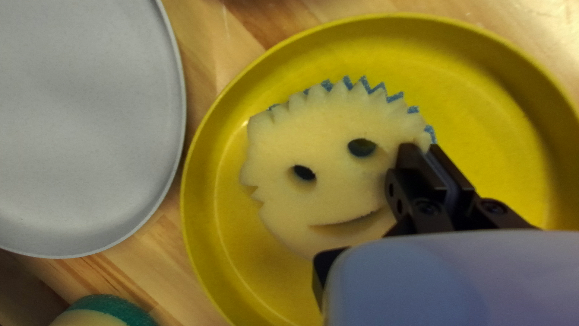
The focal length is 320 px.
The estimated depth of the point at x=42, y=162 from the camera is 24.7 cm.
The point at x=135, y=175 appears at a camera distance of 23.9 cm.
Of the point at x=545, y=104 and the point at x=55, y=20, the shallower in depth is the point at x=545, y=104.
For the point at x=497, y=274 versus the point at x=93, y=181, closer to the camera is the point at x=497, y=274.
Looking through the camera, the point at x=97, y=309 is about 26.5 cm away.
